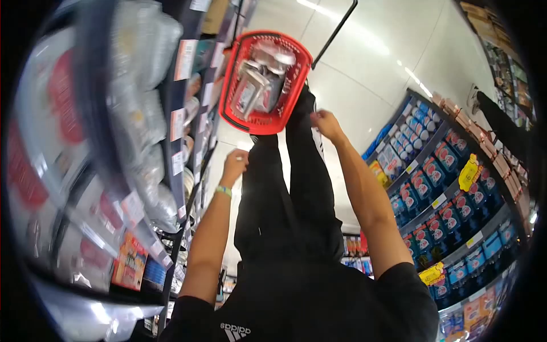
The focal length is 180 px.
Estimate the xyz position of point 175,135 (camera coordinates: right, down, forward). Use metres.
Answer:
(-0.271, -0.083, 0.418)

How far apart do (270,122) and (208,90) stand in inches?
14.58

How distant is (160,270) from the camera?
0.551 metres

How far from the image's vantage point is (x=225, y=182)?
48.2cm

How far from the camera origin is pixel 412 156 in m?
0.890

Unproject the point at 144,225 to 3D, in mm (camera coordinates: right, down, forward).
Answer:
(-301, 137, 305)

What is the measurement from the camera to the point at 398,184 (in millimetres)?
941

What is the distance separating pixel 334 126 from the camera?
45.9 centimetres

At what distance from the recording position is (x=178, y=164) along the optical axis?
19.59 inches

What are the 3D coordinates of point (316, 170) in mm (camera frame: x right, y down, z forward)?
(136, 16, 571)

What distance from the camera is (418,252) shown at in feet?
2.036

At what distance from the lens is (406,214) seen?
2.698 feet

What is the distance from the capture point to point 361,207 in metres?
0.341
